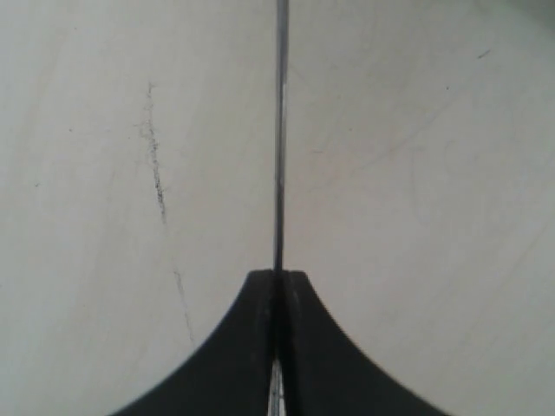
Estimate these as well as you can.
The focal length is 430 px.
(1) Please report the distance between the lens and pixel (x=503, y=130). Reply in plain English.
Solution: It's 164 mm away.
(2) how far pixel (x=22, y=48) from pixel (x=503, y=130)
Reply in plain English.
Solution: roughly 206 mm
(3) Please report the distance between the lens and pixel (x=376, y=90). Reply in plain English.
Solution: Maybe 169 mm.
